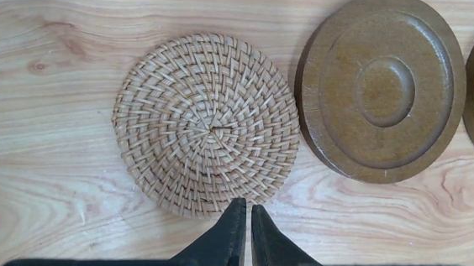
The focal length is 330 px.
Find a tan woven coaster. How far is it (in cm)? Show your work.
Position in the image: (207, 123)
Edges: (118, 148), (294, 100)
Span in the image = √((294 − 118)² + (148 − 100)²) = 182 px
Actual span ≈ 9.8 cm
Distance = focal length × actual span ÷ span in the image = 330 × 9.8 ÷ 182 = 17.8 cm
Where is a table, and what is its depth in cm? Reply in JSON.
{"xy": [51, 73], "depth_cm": 15.9}
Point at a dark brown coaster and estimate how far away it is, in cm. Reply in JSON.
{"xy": [381, 86], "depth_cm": 19.4}
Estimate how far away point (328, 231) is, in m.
0.206
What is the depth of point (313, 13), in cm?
18.4
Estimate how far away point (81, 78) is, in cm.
16.2
